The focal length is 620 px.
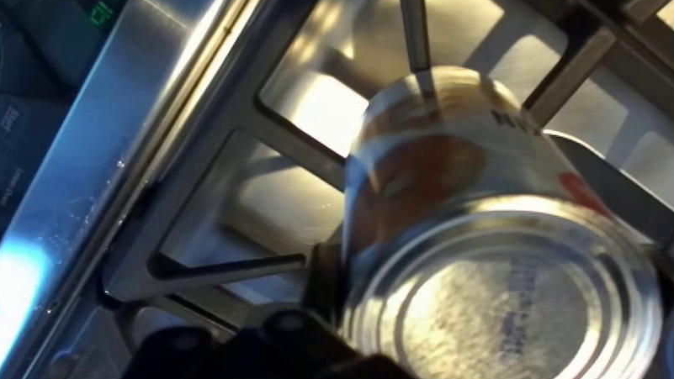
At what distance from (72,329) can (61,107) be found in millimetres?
102

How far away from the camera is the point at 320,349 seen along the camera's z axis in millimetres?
109

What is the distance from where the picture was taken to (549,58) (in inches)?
11.47

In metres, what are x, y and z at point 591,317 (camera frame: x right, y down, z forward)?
(0.059, 0.030, 0.141)

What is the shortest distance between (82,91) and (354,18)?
0.121 meters

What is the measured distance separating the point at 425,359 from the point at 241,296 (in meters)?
0.185

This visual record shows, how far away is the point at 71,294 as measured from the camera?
289mm

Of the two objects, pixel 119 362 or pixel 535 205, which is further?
pixel 119 362

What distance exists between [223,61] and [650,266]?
0.174m

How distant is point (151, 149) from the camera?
26.2cm

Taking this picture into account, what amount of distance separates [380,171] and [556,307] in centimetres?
5.7

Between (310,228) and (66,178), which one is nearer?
(66,178)

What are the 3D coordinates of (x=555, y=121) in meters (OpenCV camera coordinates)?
(0.113, -0.035, 0.314)

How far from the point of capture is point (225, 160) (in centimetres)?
30.7

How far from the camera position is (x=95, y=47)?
0.849 ft

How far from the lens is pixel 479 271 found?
13.8 centimetres

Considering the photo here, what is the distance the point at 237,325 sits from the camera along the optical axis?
12.27 inches

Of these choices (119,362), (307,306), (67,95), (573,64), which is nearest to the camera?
(307,306)

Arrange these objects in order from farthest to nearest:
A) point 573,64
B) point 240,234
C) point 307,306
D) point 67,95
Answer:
1. point 240,234
2. point 67,95
3. point 573,64
4. point 307,306

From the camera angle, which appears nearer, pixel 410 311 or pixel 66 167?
pixel 410 311

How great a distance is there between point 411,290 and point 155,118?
155mm

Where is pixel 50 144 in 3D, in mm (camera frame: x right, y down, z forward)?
(-124, -20, 274)

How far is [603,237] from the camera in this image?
0.135 meters
